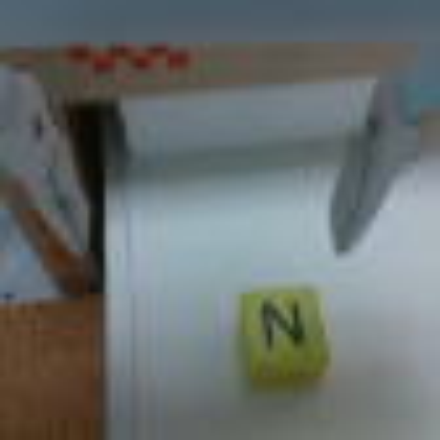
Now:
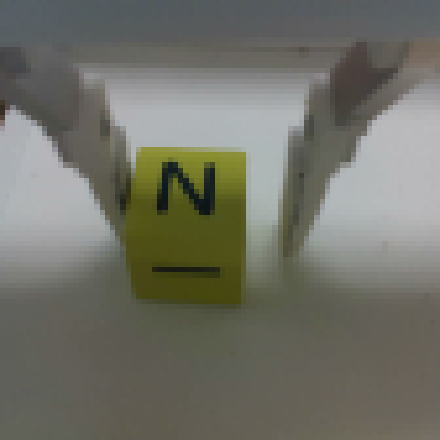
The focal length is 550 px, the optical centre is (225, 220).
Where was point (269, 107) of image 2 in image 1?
[303, 204]
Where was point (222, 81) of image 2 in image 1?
[262, 182]
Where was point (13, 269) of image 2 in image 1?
[155, 378]
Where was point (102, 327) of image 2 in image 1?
[229, 415]
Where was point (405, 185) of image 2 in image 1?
[415, 265]
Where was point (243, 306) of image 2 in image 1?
[320, 385]
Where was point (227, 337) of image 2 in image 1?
[315, 411]
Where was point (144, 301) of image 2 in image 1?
[252, 391]
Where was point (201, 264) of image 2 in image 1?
[298, 374]
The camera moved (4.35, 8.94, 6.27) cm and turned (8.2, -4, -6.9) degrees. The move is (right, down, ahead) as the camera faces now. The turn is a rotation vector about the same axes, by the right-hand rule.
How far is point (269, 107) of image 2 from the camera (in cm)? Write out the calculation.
Match in image 1: (303, 204)
Lens distortion: small
Corrected for the turn = (303, 204) rotated by (-8.2, 4, 6.9) degrees = (340, 295)
Shift in y = 295 − 107 = 188 px
Pixels from centre = 295 − 220 = 75 px
Depth = (focal length × move down − pixels from centre × move ahead) / shift = (550 × 8.94 − 75 × 6.27) / 188 = (4917 − 470.25) / 188 = 4446.75 / 188 = 23.7 cm
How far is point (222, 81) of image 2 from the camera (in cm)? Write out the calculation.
Match in image 1: (262, 182)
Lens distortion: small
Corrected for the turn = (262, 182) rotated by (-8.2, 4, 6.9) degrees = (300, 268)
Shift in y = 268 − 81 = 187 px
Pixels from centre = 268 − 220 = 48 px
Depth = (focal length × move down − pixels from centre × move ahead) / shift = (550 × 8.94 − 48 × 6.27) / 187 = (4917 − 300.96) / 187 = 4616.04 / 187 = 24.7 cm
